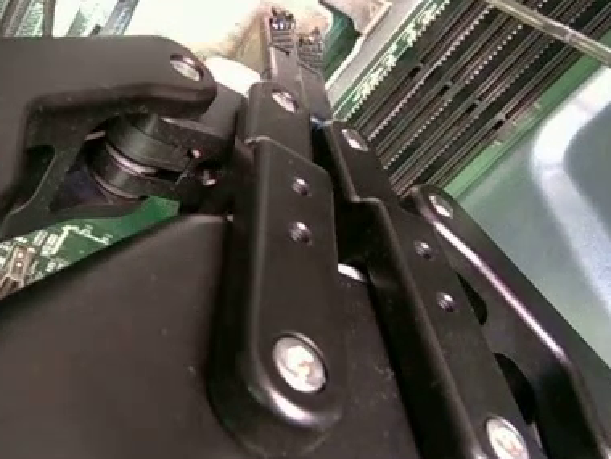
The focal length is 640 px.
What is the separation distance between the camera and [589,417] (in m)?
0.101

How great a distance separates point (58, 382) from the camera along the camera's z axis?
2.36 inches

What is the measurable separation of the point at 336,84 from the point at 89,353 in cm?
12.1

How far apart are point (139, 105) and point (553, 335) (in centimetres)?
8.0

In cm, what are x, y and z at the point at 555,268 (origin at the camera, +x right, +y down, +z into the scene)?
(6.1, 0.9, 16.6)

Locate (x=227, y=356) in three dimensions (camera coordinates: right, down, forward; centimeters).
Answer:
(-0.9, 1.4, 7.0)

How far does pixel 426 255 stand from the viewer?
10.7 cm

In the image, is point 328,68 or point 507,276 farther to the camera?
point 328,68

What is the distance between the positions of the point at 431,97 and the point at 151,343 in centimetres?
12.7

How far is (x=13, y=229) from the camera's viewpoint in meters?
0.094

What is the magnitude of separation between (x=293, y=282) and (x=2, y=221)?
0.036 m

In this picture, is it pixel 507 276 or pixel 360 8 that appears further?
pixel 360 8

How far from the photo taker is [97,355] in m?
0.065

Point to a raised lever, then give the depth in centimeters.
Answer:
(542, 26), 11.2 centimeters

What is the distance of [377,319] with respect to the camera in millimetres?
97

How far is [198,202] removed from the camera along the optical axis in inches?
4.81

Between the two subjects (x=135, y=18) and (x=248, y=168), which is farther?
(x=135, y=18)

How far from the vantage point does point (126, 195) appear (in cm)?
11.4
